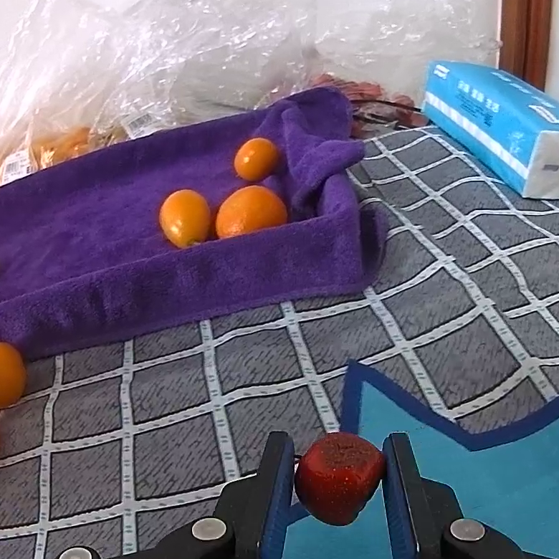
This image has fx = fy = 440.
- In the camera image, is it false that the red strawberry seen at x=337, y=476 isn't on the blue tissue pack's right?
= no
- If y grows downward from the top of the photo, does the red strawberry seen at x=337, y=476 have a smaller y than the blue tissue pack?
= no
- To shift a digital zoom from framing the blue tissue pack to framing the red strawberry seen at x=337, y=476, which horizontal direction must the view pan in the image, right or left?
= left
- If you crop this photo from the top edge downward, is the blue tissue pack the last of the two to be cut away, compared with the red strawberry seen at x=337, y=476?
= no
- If someone denied that the blue tissue pack is nearer the camera than the red strawberry seen at x=337, y=476, would they be wrong or right?
= right
